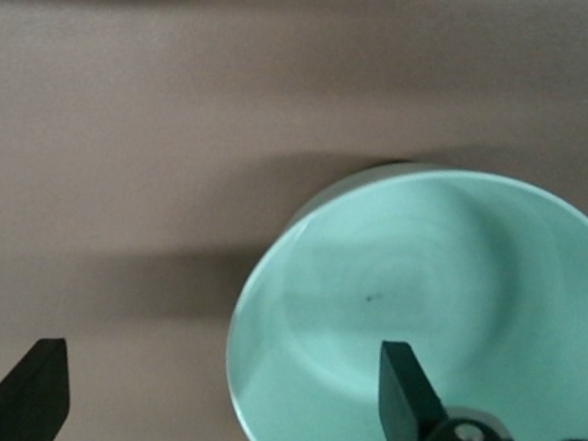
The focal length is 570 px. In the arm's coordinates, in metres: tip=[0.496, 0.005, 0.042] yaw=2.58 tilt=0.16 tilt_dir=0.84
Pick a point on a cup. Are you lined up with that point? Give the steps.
Cup: pixel (511, 295)
Where the gripper would land: (224, 365)
Gap right in the picture ≈ 0.100 m
Gap up in the picture ≈ 0.004 m
Picture right, in the arm's axes = (cos(yaw), sin(yaw)) = (cos(2.58), sin(2.58)) = (-0.846, 0.533)
Picture up, in the arm's axes = (-sin(yaw), cos(yaw)) = (-0.533, -0.846)
Move = gap right × picture right + gap up × picture up = 0.100 × (-0.846, 0.533) + 0.004 × (-0.533, -0.846) = (-0.087, 0.050) m
Target = tip + move = (0.496, 0.005) + (-0.087, 0.050) = (0.409, 0.055) m
Distance to move = √((-0.087)² + 0.050²) = 0.100 m
Lined up (within 0.02 m)? 0.100 ≥ 0.02, so no
